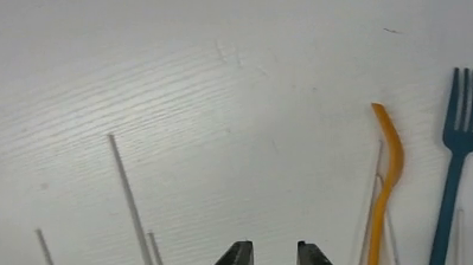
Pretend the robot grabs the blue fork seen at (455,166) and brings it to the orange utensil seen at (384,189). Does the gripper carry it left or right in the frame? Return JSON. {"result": "left"}
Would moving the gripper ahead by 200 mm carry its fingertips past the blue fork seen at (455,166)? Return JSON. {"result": true}
